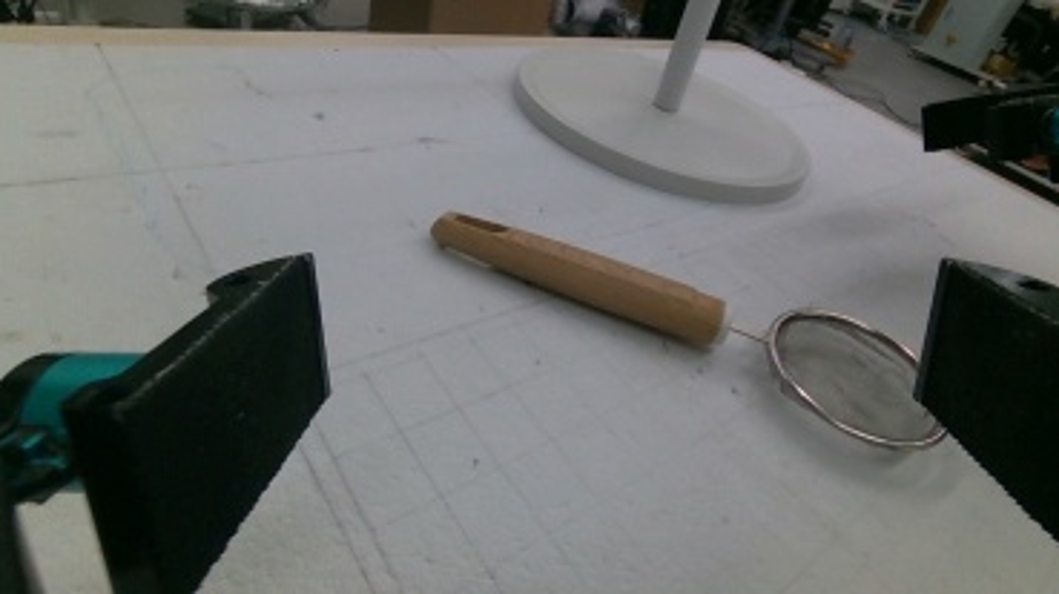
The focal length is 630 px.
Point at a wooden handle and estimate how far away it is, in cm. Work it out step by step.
Position in the image: (612, 285)
Edges: (438, 222), (723, 326)
Size in pixels = √((723 - 438)² + (326 - 222)²) = 303 px
Actual size ≈ 12.1 cm
Depth = focal length · actual size / size in pixels = 630 · 12.1 / 303 = 25.2 cm
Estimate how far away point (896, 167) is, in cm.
49.8
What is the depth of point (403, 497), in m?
0.166
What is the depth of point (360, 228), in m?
0.257
